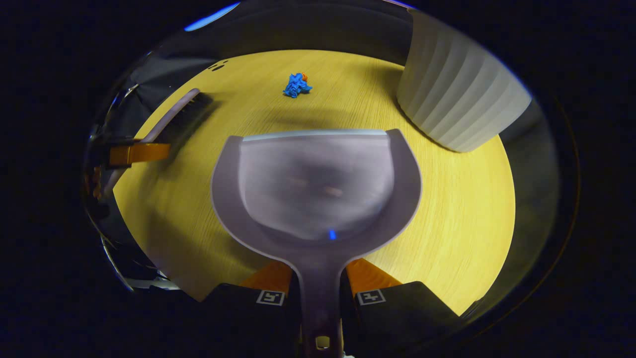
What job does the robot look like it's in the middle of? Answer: Sweeping up bits with a dustpan
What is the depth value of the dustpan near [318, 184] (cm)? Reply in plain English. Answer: The estimated depth of the dustpan near [318, 184] from the camera is 15.6cm.
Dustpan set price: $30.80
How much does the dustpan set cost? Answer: $30.80
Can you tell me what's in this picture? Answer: A gripper holds a greyish-purple dustpan over a light wooden tabletop, with a small pile of blue and orange bits ahead and a white ribbed container to the right.
